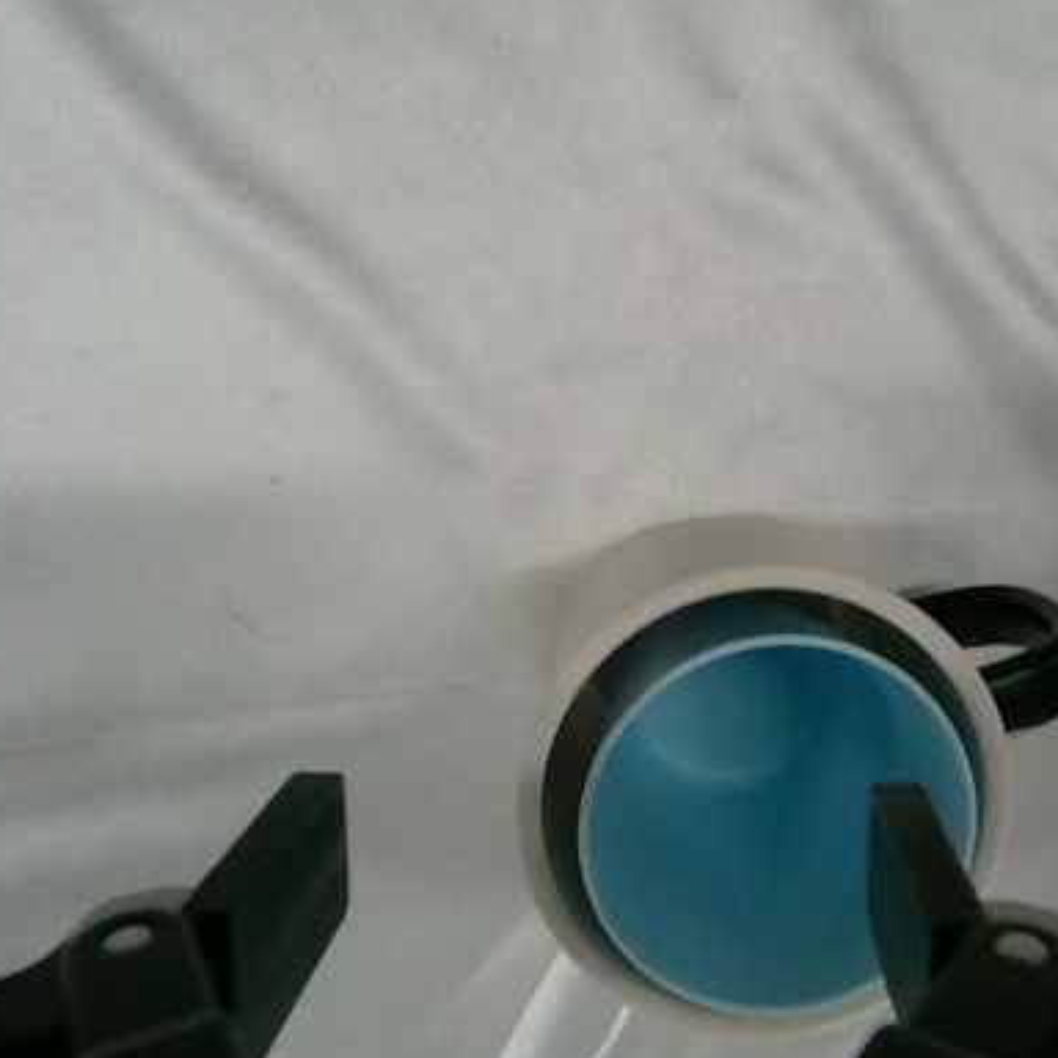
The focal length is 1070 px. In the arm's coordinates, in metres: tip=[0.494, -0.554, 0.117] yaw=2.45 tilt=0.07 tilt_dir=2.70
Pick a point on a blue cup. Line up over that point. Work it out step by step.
Blue cup: pixel (778, 830)
Going straight down, the gripper lands at: (606, 763)
Gap right in the picture: about 0.040 m
Gap up in the picture: about -0.037 m
Picture right, in the arm's axes = (cos(yaw), sin(yaw)) = (cos(2.45), sin(2.45)) = (-0.770, 0.638)
Picture up, in the arm's axes = (-sin(yaw), cos(yaw)) = (-0.638, -0.770)
Move = gap right * picture right + gap up * picture up = 0.040 * (-0.770, 0.638) + (-0.037) * (-0.638, -0.770) = (-0.007, 0.054) m
New position = tip + move = (0.494, -0.554) + (-0.007, 0.054) = (0.487, -0.500) m
Length of the move = sqrt((-0.007)^2 + 0.054^2) = 0.054 m
Lined up to begin with (within 0.02 m)? 0.054 >= 0.02, so no
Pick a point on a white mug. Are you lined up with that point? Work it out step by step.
White mug: pixel (555, 797)
Going straight down, the gripper lands at: (606, 763)
Gap right in the picture: about -0.010 m
Gap up in the picture: about -0.007 m
Picture right, in the arm's axes = (cos(yaw), sin(yaw)) = (cos(2.45), sin(2.45)) = (-0.770, 0.638)
Picture up, in the arm's axes = (-sin(yaw), cos(yaw)) = (-0.638, -0.770)
Move = gap right * picture right + gap up * picture up = -0.010 * (-0.770, 0.638) + (-0.007) * (-0.638, -0.770) = (0.012, -0.001) m
New position = tip + move = (0.494, -0.554) + (0.012, -0.001) = (0.506, -0.555) m
Length of the move = sqrt(0.012^2 + (-0.001)^2) = 0.012 m
Lined up (within 0.02 m)? 0.012 < 0.02, so yes
